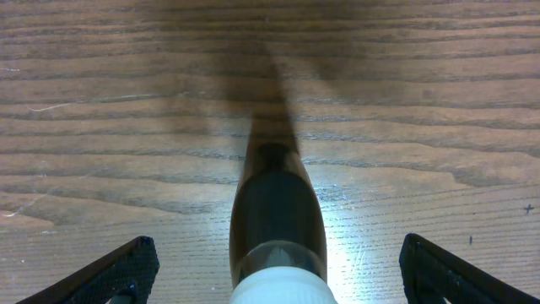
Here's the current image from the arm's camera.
> Q: how far are the fingertips from the bottle at (278,237)? (Unit: millimetres) Format: JSON
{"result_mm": 21}
